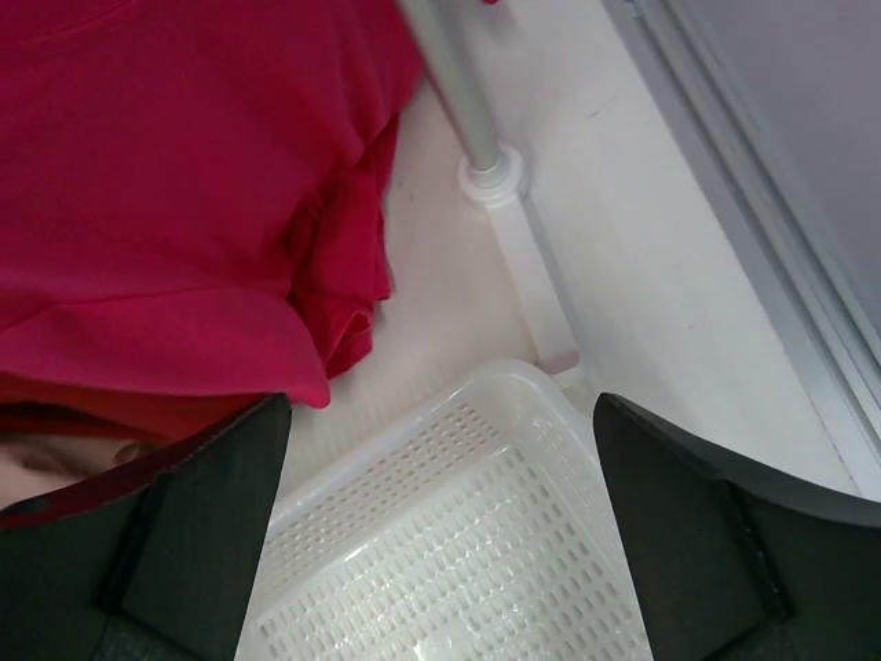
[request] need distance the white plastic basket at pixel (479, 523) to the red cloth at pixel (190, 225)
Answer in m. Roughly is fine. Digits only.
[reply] 0.28
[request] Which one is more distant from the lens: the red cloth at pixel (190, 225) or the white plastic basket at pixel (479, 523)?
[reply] white plastic basket
